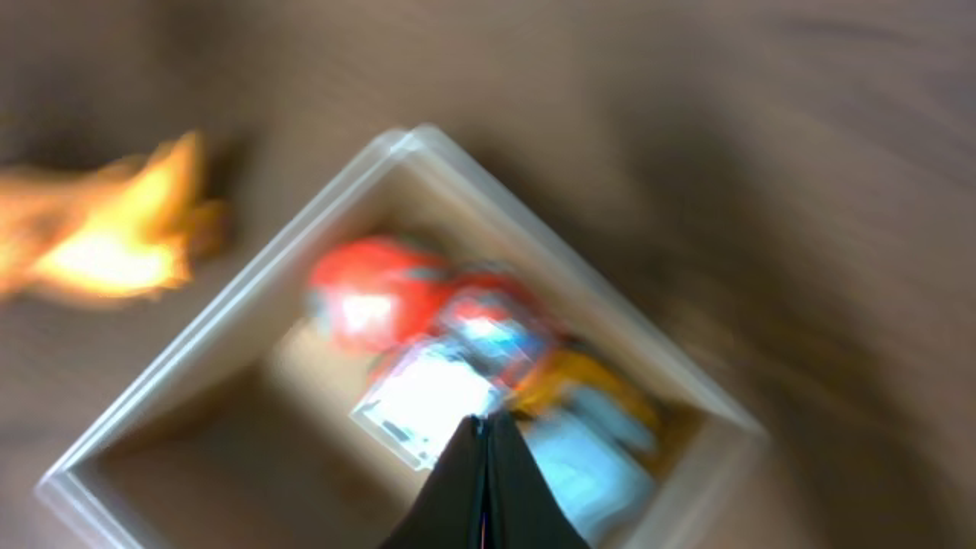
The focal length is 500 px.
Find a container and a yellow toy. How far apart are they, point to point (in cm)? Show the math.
Container: pixel (224, 459), depth ≈ 27.0 cm
Yellow toy: pixel (107, 229), depth ≈ 22.6 cm
Offset in the image plane ≈ 12.7 cm
Depth offset = 27.0 − 22.6 = 4.4 cm
Straight-line distance = √(offset in the image plane² + depth offset²) = √(12.7² + 4.4²) = 13.4 cm
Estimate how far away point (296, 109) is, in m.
0.309
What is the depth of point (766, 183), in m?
0.328
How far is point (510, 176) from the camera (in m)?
0.314
